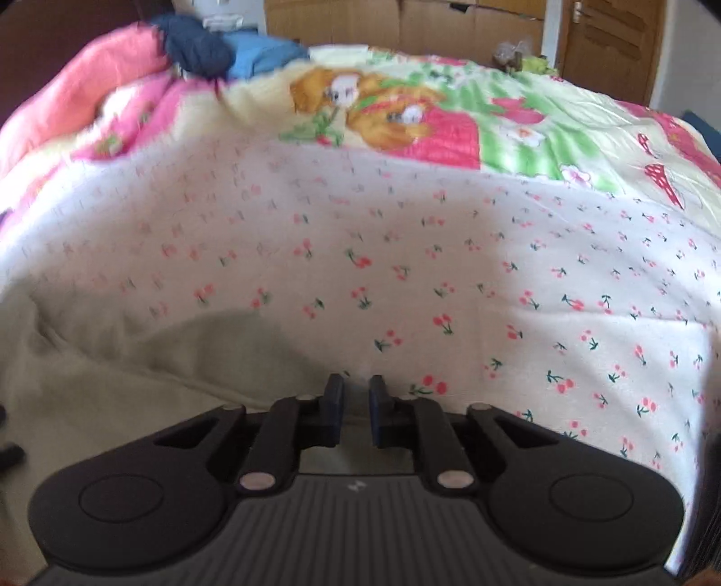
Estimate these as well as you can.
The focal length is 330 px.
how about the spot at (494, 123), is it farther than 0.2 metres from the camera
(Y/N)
Y.
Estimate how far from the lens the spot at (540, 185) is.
0.301 metres.
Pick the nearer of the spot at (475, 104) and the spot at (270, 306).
The spot at (270, 306).
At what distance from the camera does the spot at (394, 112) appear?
0.403 metres.
